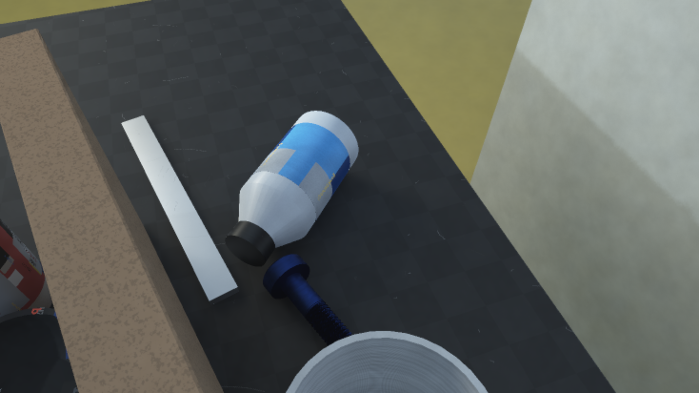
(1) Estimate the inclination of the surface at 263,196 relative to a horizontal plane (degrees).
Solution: 31°
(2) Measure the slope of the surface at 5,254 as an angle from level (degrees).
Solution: 90°
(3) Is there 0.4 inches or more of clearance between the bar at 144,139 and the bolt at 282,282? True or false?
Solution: true
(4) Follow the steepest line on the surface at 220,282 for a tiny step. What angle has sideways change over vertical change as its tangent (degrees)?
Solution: 90°
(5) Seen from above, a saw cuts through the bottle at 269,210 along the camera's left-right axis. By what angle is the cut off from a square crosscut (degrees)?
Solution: 23°
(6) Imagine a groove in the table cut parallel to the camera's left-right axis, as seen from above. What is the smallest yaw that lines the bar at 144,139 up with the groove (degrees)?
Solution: 58°
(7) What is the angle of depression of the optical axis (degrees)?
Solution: 48°
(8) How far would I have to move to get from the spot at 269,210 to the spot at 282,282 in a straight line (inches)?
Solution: 1.8 inches
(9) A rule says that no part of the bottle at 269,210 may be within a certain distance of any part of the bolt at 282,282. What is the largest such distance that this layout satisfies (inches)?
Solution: 0.2 inches
